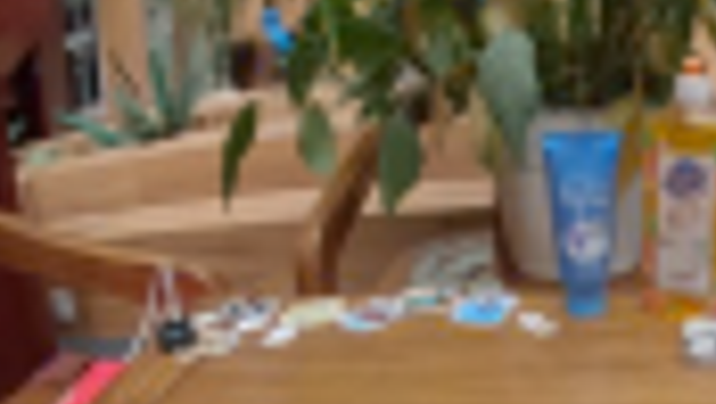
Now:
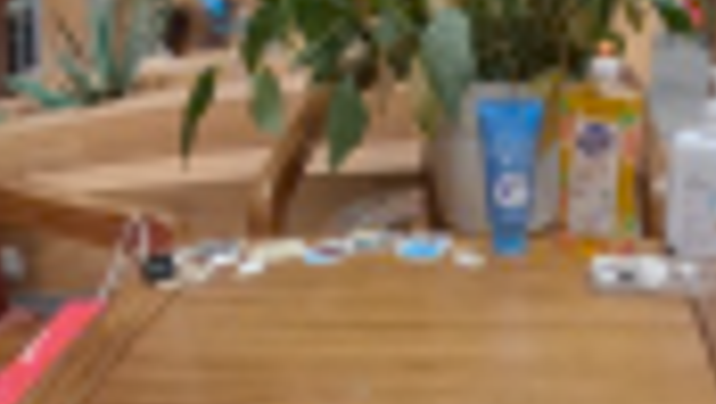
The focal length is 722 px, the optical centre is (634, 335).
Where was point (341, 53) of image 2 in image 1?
[391, 85]
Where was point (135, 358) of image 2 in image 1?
out of view
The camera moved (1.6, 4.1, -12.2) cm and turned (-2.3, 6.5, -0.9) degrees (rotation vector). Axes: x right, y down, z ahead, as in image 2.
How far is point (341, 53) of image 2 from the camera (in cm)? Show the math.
Same point in image 1: (391, 85)
Lens distortion: too large to triangulate
Depth ≈ 107.6 cm
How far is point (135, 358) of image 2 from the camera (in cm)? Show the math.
Same point in image 1: out of view, so can't triangulate
Depth ≈ 51.6 cm
